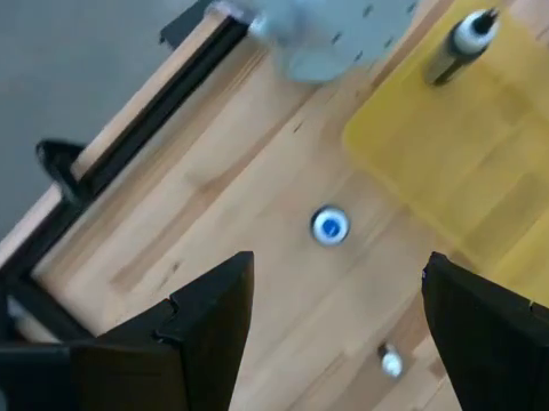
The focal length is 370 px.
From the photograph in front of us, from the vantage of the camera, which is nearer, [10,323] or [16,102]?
[10,323]

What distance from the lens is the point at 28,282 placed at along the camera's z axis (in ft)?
1.413

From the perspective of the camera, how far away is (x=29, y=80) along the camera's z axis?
4.378ft

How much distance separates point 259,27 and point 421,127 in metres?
0.204

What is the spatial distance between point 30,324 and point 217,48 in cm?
36.5

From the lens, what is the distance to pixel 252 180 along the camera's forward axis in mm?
403

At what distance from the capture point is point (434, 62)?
1.170 feet

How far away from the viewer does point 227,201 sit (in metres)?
0.407

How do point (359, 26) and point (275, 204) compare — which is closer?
point (359, 26)

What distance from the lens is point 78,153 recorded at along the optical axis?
42.0 centimetres

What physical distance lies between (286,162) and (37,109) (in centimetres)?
127.1

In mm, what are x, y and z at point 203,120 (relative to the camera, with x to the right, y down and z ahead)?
(-77, -93, 413)

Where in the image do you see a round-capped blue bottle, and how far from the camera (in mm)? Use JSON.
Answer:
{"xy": [331, 224], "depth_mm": 388}

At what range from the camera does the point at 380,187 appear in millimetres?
388

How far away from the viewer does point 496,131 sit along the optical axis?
0.376m

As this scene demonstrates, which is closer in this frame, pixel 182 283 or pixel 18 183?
pixel 182 283

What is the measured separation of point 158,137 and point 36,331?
0.832ft

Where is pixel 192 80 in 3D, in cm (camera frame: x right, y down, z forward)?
(-8.5, -13.3, 40.3)
